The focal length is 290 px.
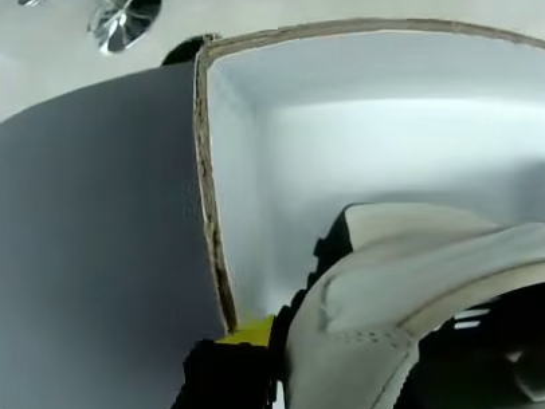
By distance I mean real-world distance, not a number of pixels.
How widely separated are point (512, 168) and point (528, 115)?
1.94 inches

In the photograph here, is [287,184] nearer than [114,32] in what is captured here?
Yes

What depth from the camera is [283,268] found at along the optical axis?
0.595ft

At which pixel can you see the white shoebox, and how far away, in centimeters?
[407,136], 16.5 centimeters

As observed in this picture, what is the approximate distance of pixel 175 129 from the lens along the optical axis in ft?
0.64

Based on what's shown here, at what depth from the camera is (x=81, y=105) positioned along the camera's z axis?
203mm

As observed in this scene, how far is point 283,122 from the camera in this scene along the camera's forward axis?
0.17 meters

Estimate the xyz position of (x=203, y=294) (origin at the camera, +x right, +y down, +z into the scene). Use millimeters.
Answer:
(-53, 67, 202)

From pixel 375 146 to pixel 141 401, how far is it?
0.33 metres

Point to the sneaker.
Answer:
(447, 282)

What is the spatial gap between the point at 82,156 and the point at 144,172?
72 mm

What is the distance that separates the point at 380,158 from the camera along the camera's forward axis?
169 mm

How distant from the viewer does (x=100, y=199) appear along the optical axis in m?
0.21

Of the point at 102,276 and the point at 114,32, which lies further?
the point at 114,32

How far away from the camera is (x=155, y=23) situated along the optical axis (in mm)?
976

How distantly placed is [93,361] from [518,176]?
17.22 inches

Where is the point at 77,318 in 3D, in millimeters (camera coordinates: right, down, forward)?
(-203, 114, 223)

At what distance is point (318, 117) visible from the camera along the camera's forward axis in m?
0.17

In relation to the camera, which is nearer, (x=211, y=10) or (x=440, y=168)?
(x=440, y=168)
